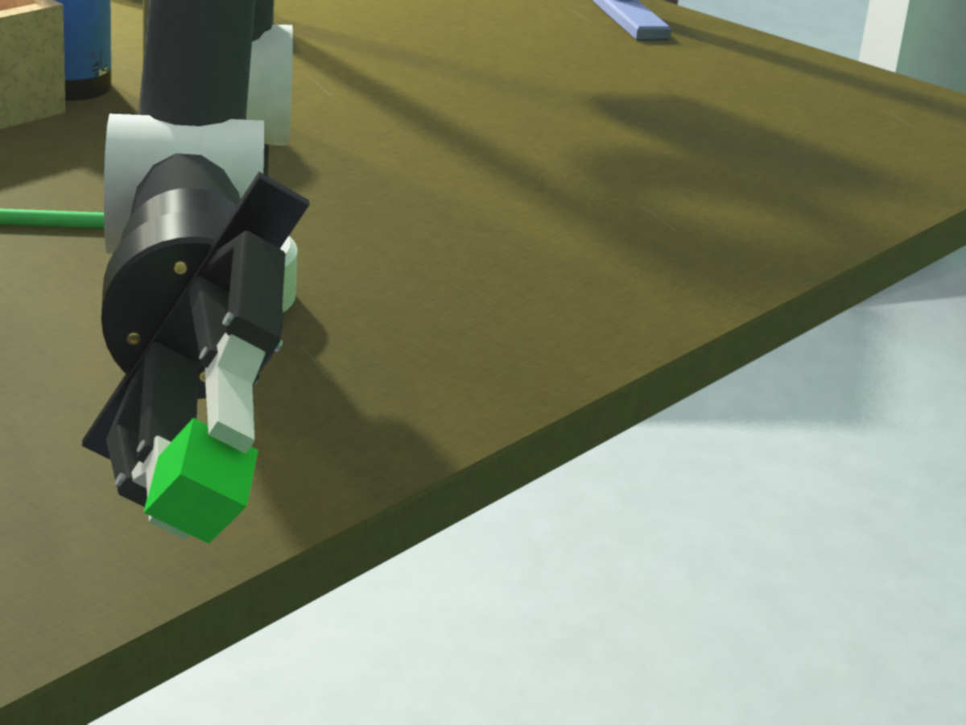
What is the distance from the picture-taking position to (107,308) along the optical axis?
0.693 m

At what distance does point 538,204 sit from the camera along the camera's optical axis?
1.178 meters

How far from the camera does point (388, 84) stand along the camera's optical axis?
135.6cm

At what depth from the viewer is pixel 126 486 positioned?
2.104 ft

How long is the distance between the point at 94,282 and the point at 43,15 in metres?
0.268

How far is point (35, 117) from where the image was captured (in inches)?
48.56

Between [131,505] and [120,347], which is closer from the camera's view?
[120,347]

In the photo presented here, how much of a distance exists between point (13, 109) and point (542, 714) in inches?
42.88

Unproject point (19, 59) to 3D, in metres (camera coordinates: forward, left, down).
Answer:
(1.206, 0.301, -0.197)

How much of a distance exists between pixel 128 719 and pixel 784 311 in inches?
45.70

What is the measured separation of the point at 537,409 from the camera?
937 millimetres

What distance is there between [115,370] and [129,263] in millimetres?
258

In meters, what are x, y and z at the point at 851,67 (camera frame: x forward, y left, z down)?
(1.487, -0.296, -0.237)

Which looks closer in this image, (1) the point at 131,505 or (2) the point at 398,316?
(1) the point at 131,505

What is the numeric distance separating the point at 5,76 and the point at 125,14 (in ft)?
0.869

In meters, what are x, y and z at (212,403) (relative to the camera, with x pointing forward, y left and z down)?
(0.601, 0.088, 0.013)

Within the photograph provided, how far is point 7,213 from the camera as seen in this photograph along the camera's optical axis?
1076 millimetres

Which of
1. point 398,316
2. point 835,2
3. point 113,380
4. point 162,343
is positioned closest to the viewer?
point 162,343

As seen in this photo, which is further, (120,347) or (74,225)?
(74,225)

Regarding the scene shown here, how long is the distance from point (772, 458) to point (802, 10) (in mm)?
2312

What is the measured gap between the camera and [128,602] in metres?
0.762

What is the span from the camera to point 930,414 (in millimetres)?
2790

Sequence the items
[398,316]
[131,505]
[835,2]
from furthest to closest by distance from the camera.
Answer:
1. [835,2]
2. [398,316]
3. [131,505]
